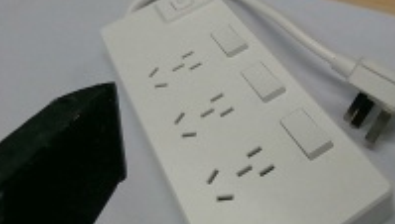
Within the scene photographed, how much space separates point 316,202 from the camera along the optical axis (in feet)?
0.62

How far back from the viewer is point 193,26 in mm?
288

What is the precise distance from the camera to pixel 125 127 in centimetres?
28.7

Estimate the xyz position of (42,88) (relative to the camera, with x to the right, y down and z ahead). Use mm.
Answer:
(-109, -18, 338)

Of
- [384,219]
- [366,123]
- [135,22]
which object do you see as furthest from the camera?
[135,22]

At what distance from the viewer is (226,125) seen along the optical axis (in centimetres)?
23.0

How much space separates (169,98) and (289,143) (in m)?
0.08

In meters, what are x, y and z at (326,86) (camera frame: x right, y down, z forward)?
(0.079, -0.015, 0.255)

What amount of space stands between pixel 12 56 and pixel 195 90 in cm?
19.2

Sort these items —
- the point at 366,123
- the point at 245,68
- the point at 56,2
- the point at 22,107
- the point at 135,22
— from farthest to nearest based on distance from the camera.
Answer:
the point at 56,2
the point at 22,107
the point at 135,22
the point at 245,68
the point at 366,123

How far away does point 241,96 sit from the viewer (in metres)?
0.24

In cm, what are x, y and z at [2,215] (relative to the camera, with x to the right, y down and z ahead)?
(-2.5, 1.4, 6.5)

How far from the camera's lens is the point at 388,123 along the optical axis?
22.6 cm

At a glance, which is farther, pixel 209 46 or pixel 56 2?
pixel 56 2

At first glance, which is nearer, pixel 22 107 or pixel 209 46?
pixel 209 46

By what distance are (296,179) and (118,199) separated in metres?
0.11

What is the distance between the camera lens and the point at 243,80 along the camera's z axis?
0.805ft

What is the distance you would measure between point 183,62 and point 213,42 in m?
0.02

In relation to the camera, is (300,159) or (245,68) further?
(245,68)

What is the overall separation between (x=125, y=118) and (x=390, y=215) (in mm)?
173

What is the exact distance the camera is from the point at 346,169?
7.57 inches

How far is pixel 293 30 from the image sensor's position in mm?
262

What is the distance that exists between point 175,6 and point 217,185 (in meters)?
0.15
